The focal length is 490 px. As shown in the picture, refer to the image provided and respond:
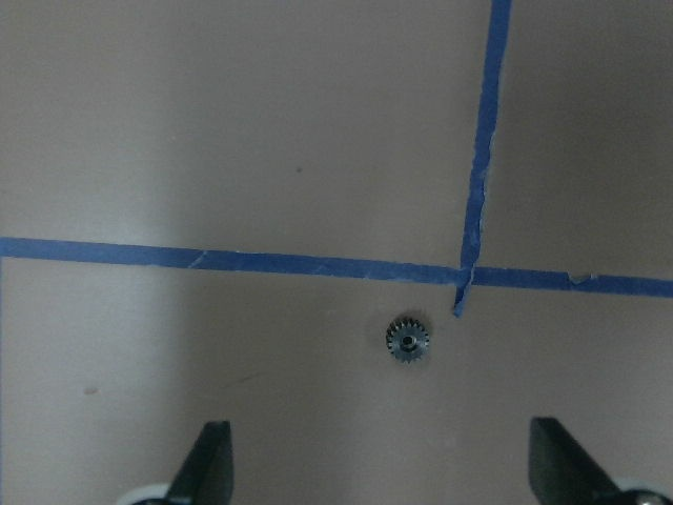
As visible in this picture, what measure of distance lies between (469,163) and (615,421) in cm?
16.8

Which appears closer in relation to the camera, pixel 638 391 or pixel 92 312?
pixel 92 312

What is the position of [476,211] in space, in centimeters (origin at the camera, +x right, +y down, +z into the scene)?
(7.1, -2.2, 25.2)

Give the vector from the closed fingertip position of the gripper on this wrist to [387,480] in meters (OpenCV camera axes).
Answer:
(0.014, 0.068, 0.111)

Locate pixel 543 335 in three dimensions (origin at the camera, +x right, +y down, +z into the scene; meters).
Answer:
(0.110, 0.044, 0.264)

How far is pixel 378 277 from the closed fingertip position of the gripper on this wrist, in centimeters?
10.5

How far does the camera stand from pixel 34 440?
25.8 cm

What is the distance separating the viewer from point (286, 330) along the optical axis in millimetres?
256

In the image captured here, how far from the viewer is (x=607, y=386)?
0.886 feet

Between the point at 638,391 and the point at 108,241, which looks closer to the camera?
the point at 108,241

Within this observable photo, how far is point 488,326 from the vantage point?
261mm

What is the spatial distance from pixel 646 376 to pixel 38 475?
1.103ft

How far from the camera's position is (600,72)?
0.805ft

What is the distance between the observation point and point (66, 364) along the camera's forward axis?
0.830 ft

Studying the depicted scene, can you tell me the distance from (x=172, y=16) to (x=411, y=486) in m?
0.274

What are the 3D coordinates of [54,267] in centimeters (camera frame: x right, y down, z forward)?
(-14.4, 0.7, 24.6)

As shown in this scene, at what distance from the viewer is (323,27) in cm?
23.6

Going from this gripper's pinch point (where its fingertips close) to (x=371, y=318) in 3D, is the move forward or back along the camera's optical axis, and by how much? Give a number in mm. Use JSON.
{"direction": "forward", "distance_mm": 97}

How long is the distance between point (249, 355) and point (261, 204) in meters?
0.079

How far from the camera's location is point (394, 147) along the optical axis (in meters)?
0.245

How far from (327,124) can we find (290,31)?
4.7 cm

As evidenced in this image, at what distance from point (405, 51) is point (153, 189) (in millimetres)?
142

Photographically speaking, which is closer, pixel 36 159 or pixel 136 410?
pixel 36 159

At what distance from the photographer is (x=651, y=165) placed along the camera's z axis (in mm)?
253

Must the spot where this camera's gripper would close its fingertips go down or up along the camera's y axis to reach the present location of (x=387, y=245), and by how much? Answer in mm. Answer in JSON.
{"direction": "up", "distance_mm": 62}
